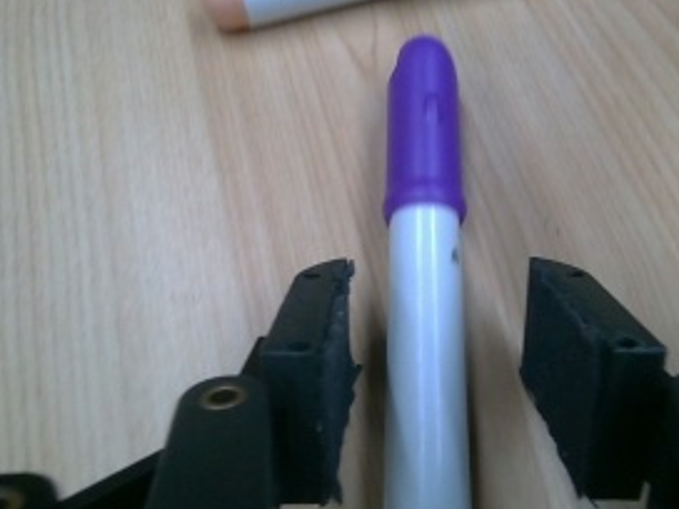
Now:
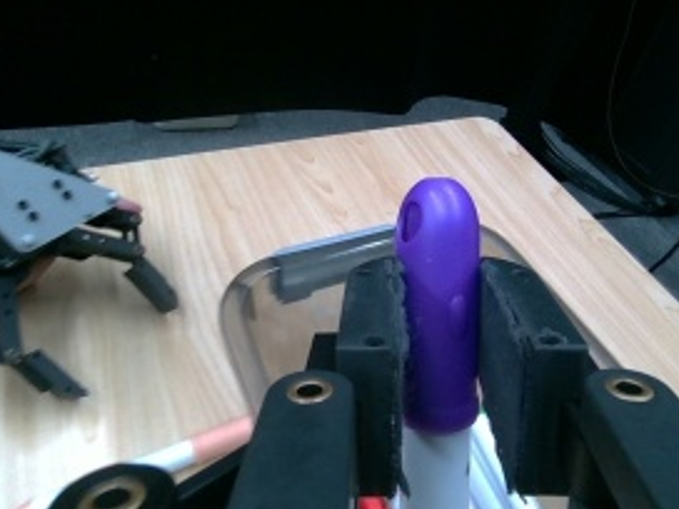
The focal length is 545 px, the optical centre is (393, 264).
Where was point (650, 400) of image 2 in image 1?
on the gripper
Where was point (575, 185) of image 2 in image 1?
out of view
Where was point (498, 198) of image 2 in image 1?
out of view
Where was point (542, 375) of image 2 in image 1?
on the gripper
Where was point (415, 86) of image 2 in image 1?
out of view
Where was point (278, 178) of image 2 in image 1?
out of view
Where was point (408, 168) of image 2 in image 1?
out of view
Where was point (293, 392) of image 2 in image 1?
on the gripper
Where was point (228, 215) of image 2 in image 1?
out of view
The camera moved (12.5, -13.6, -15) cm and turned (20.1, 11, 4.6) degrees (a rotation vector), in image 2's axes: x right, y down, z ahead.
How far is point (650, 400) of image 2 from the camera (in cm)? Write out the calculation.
Match in image 1: it moves with the camera, so can't triangulate
Depth ≈ 6.7 cm
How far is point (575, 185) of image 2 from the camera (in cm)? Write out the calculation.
Match in image 1: out of view, so can't triangulate
Depth ≈ 175.5 cm
